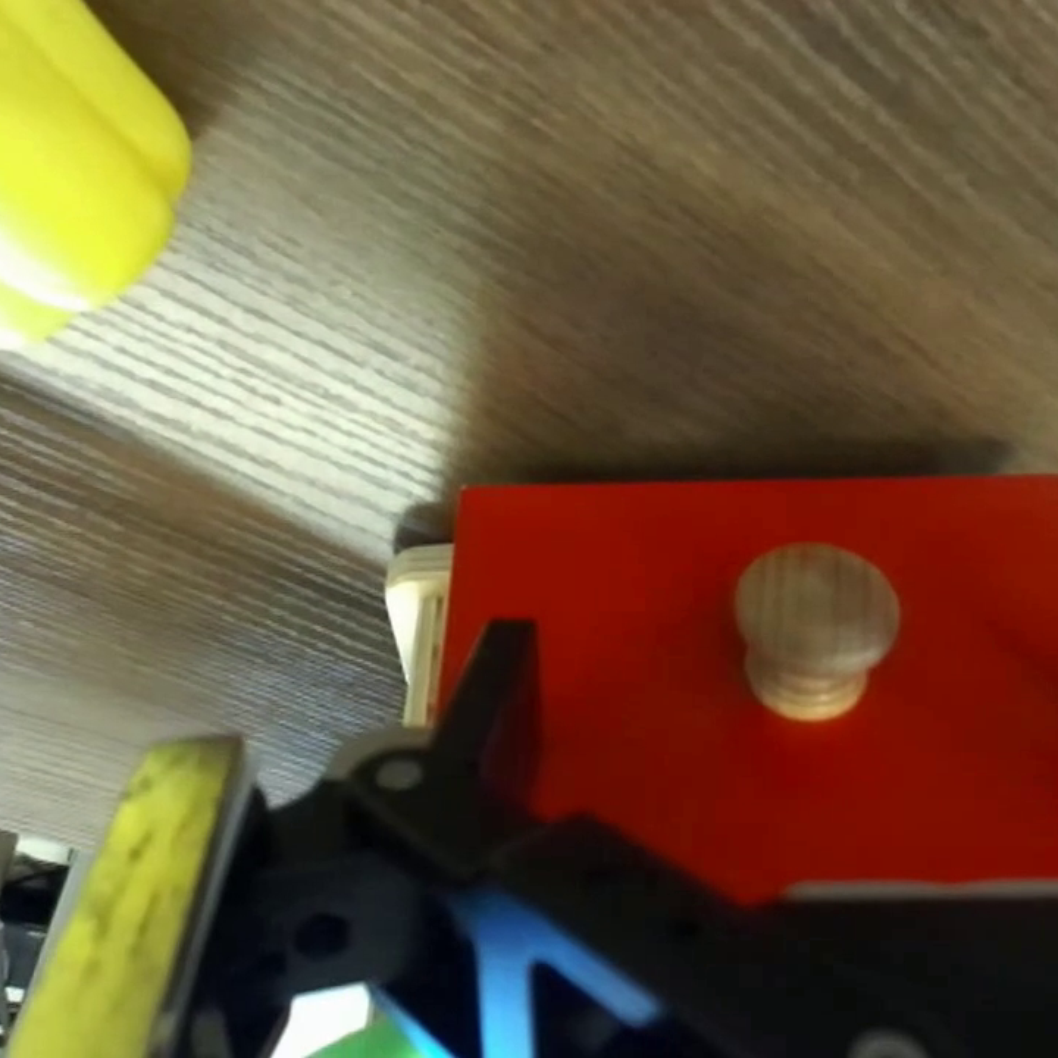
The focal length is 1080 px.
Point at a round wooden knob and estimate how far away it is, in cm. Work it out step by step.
Pixel: (817, 604)
Edges: (817, 544), (817, 720)
Apparent span = 720 - 544 = 176 px
Actual span ≈ 2.7 cm
Depth = focal length · actual span / apparent span = 1080 · 2.7 / 176 = 16.6 cm
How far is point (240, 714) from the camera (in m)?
0.282
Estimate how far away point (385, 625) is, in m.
0.257
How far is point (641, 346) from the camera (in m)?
0.200
